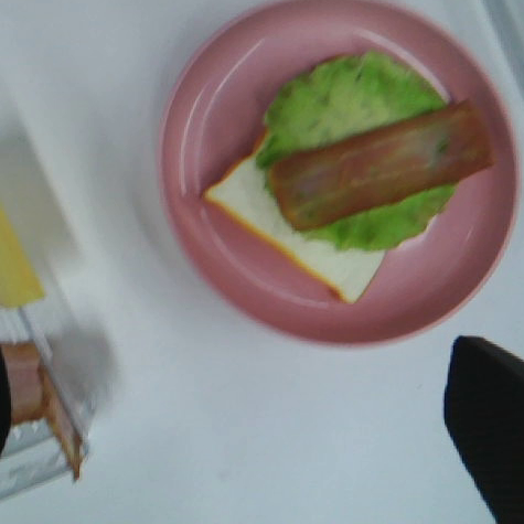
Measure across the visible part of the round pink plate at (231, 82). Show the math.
Real size ≈ 20.4 cm
Edges: (160, 169), (516, 169)
Apparent size = 516 − 160 = 356 px
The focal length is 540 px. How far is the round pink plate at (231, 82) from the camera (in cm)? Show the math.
Distance from the camera = focal length × real size ÷ apparent size = 540 × 20.4 ÷ 356 = 30.9 cm
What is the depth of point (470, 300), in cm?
31.3
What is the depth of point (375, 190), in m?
0.307
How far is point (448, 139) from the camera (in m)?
0.308
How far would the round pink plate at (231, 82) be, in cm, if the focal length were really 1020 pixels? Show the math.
Distance from the camera = focal length × real size ÷ apparent size = 1020 × 20.4 ÷ 356 = 58.4 cm
